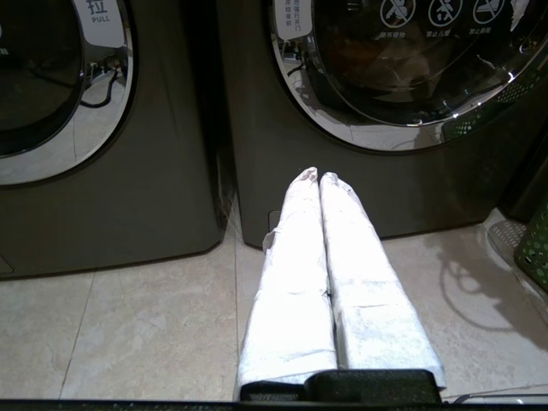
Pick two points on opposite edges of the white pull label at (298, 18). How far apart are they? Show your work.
True span: about 5.3 cm
Edges: (275, 20), (311, 18)
Span in the image = sqrt((311 - 275)^2 + (20 - 18)^2) = 36 px
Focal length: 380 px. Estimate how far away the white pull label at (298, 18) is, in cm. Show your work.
Depth = focal length * true span / span in the image = 380 * 5.3 / 36 = 55.9 cm
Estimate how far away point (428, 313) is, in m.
0.829
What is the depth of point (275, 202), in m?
0.828
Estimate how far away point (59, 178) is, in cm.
69.2
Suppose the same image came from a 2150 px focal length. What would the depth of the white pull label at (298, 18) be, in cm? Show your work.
Depth = focal length * true span / span in the image = 2150 * 5.3 / 36 = 316.5 cm
